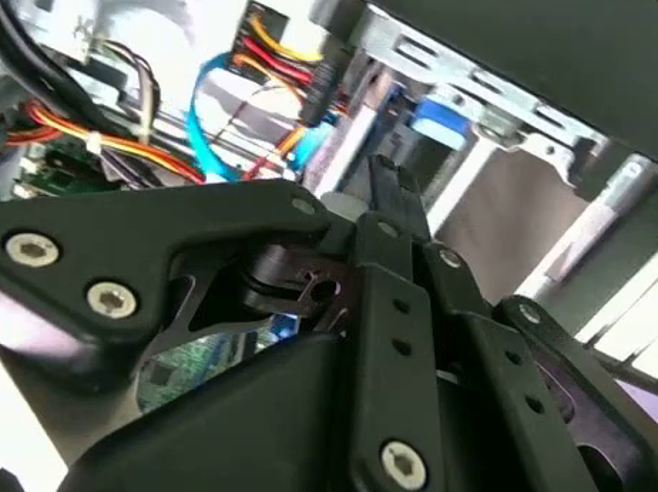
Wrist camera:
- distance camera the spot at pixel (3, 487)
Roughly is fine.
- 37 centimeters.
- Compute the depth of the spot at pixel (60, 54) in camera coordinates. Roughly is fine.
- 28 centimeters.
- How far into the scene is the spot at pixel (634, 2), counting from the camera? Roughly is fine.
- 14 centimeters.
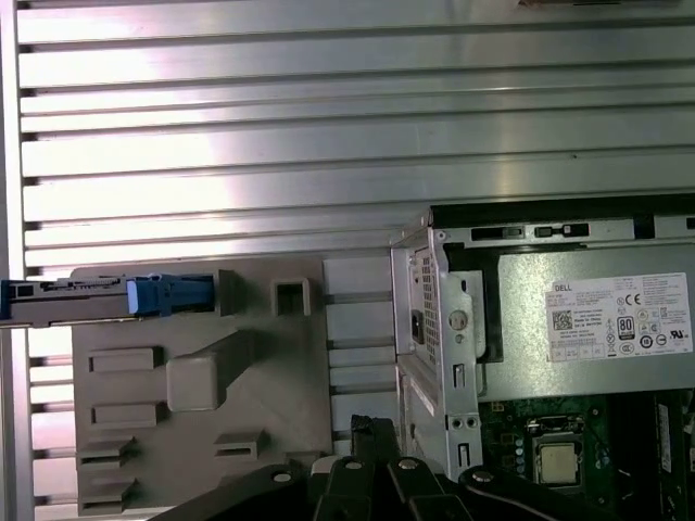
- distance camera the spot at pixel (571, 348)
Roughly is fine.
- 22 centimeters.
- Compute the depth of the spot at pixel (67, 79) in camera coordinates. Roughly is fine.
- 38 centimeters.
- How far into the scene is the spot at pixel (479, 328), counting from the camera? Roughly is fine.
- 21 centimeters.
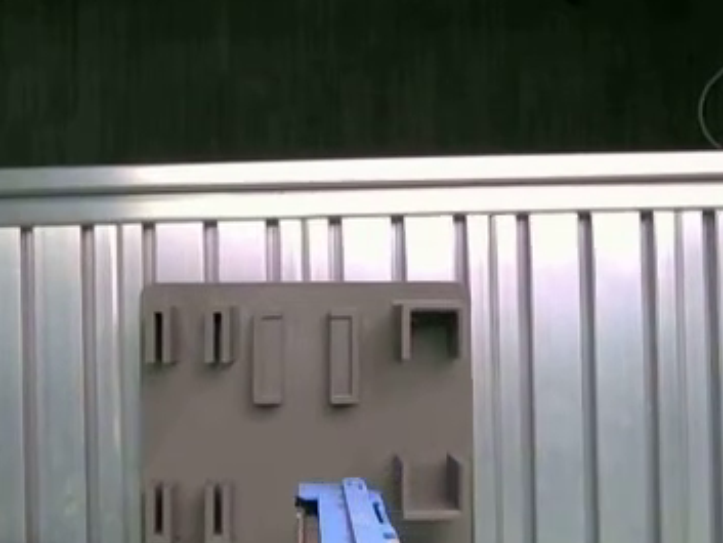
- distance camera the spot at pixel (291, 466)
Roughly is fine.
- 50 centimeters.
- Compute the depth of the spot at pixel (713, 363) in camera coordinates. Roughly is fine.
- 53 centimeters.
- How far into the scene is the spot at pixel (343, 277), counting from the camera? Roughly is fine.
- 52 centimeters.
